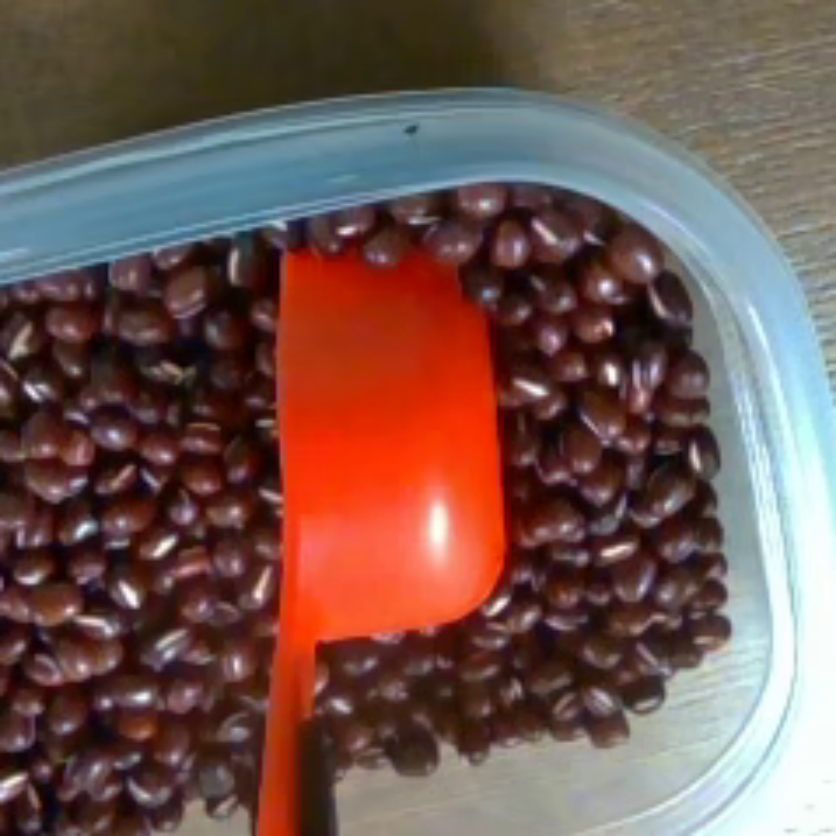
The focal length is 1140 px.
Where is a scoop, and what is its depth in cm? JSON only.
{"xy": [390, 463], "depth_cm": 14.8}
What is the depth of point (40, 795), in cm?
17.4
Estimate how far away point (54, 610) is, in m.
0.165
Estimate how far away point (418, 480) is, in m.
0.149
